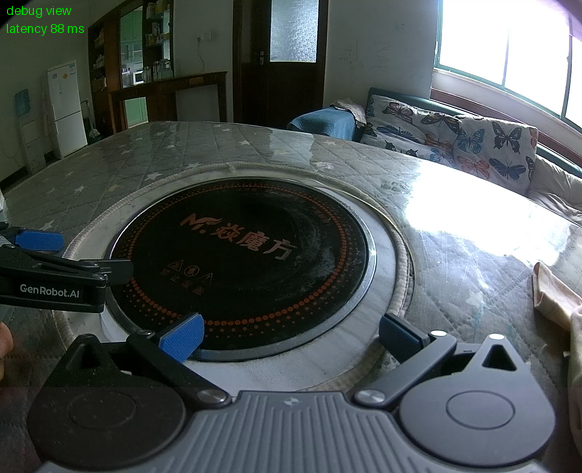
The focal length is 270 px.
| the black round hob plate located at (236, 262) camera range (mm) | 203 |
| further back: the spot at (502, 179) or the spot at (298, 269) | spot at (502, 179) |
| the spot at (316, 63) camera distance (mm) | 1691 |
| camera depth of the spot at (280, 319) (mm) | 162 |
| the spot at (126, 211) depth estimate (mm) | 261 |
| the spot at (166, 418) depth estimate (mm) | 48 |
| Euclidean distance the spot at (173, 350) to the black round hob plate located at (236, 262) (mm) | 111 |
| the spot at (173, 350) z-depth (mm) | 96 |
